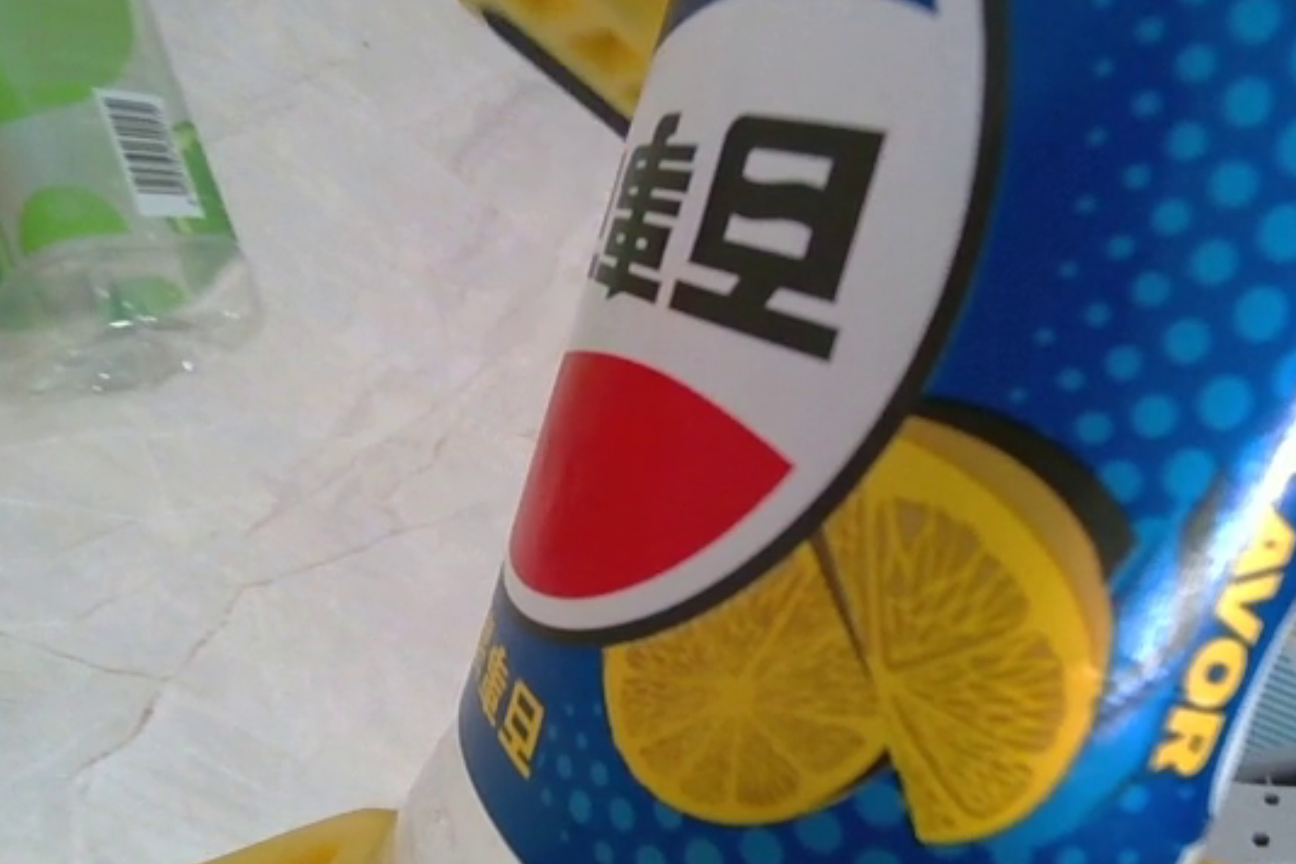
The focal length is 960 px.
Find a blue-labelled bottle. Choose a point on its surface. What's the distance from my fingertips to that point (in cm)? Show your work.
Where the fingertips would meet: pixel (676, 856), depth ~ 9.3 cm
Blue-labelled bottle: pixel (1018, 260), depth ~ 4.6 cm
Forward = object depth - fingertip depth = 4.6 - 9.3 = -4.7 cm
Right of the fingertips ~ 1.6 cm
Down from the fingertips ~ -4.7 cm
Total distance = sqrt(forward**2 + right**2 + down**2) = sqrt((-4.7)**2 + 1.6**2 + (-4.7)**2) = 6.8 cm
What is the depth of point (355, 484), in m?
0.32
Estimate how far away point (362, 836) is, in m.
0.08
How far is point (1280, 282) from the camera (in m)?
0.04
